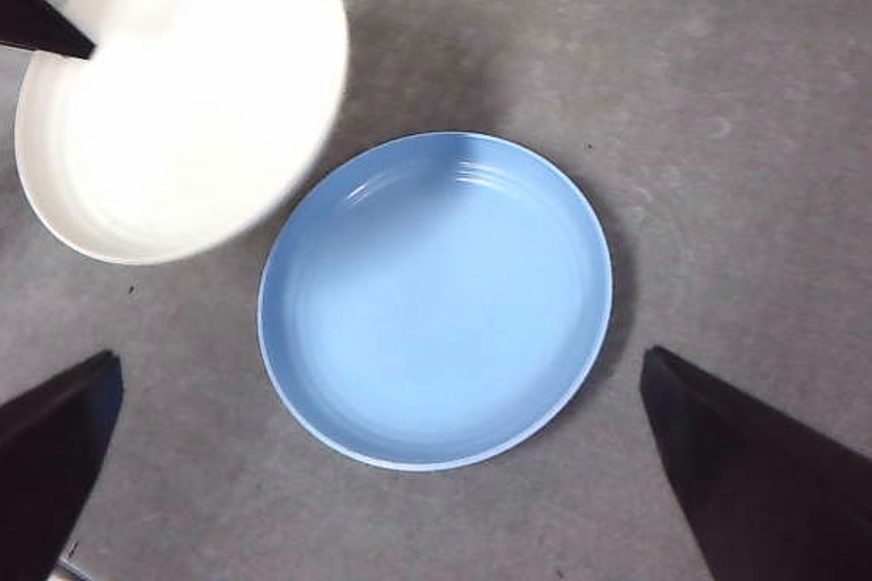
Q: Tell me which way, left or right, the TCP should go for the blue plate at pixel column 435, row 298.
A) left
B) right
A: B
Q: how much further forward from the fingertips to the blue plate at pixel column 435, row 298
A) 10.0 in
B) 17.8 in
A: A
